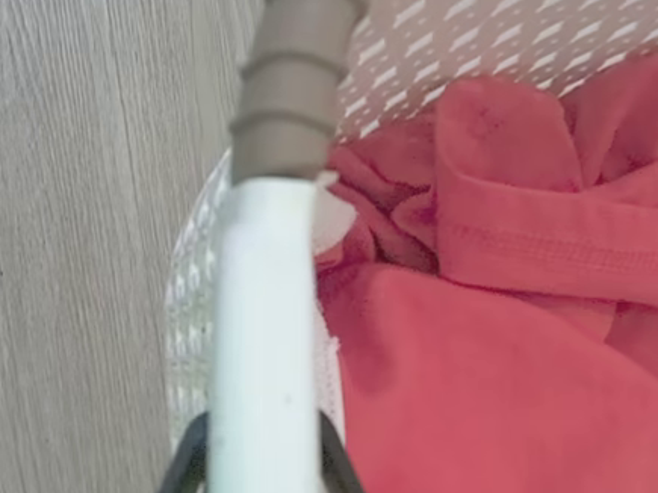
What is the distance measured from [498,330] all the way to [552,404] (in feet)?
0.08

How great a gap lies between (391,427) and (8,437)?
29.8 centimetres

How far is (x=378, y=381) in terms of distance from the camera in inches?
7.00

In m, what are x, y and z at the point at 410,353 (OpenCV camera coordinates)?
(0.020, 0.026, 0.180)

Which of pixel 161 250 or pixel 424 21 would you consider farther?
pixel 161 250

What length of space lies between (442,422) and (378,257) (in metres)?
0.05

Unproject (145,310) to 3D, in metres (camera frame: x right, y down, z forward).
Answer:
(-0.106, 0.037, 0.420)

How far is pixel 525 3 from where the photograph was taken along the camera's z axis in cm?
16.7

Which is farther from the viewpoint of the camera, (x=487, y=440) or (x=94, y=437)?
(x=94, y=437)

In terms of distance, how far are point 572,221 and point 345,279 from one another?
58 millimetres

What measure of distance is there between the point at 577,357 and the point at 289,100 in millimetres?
129

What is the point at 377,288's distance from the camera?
184mm

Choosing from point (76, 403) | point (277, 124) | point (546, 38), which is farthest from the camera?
point (76, 403)

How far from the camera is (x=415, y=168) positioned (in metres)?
0.19

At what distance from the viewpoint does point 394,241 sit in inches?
7.66

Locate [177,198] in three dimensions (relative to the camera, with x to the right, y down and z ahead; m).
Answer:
(-0.088, -0.028, 0.429)

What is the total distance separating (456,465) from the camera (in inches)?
6.94

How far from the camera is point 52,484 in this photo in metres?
0.40

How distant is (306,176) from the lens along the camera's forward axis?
8.3cm

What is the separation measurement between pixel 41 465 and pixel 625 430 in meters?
0.33

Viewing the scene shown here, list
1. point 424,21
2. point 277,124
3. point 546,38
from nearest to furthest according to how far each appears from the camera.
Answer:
point 277,124 → point 424,21 → point 546,38

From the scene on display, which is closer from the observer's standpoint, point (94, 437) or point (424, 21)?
point (424, 21)

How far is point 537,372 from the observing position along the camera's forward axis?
0.606 ft
